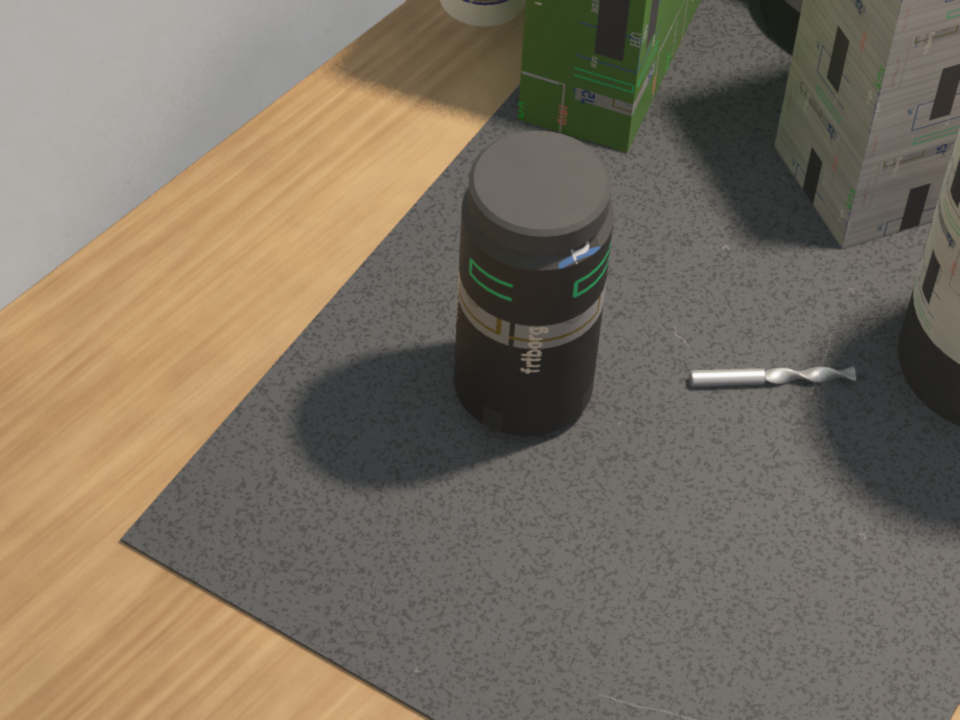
From the viewpoint, the point at <100, 26> is farther than the point at <439, 411> by approximately 132cm.
From the lens, the point at <936, 373> is about 104cm away.
The real-world distance between the jar @ <531, 282> and the point at <936, 373> is approximately 21cm.
